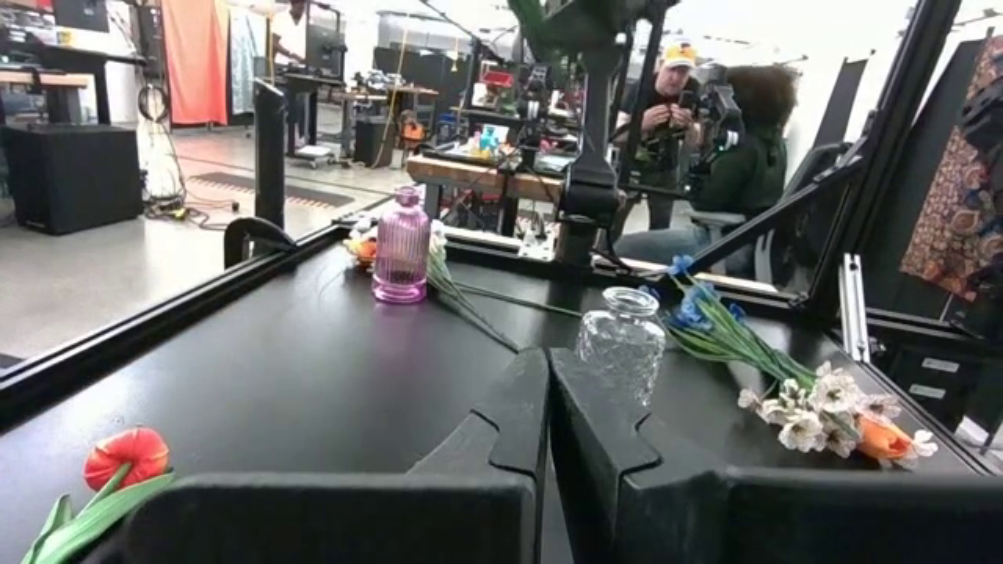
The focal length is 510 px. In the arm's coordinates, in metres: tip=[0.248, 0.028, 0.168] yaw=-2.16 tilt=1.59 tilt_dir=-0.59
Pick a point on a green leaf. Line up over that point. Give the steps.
Green leaf: at (79, 533)
Spot straight below the gripper: below the picture
Error right in the picture ~ -0.193 m
Error up in the picture ~ 0.087 m
Picture right, in the arm's axes = (cos(yaw), sin(yaw)) = (cos(-2.16), sin(-2.16)) = (-0.556, -0.831)
Picture up, in the arm's axes = (-sin(yaw), cos(yaw)) = (0.831, -0.556)
Move = error right * picture right + error up * picture up = -0.193 * (-0.556, -0.831) + 0.087 * (0.831, -0.556) = (0.180, 0.112) m
Target = tip + move = (0.248, 0.028) + (0.180, 0.112) = (0.428, 0.140) m
Distance to move = sqrt(0.180**2 + 0.112**2) = 0.212 m
Already lined up (within 0.02 m)? 0.212 >= 0.02, so no
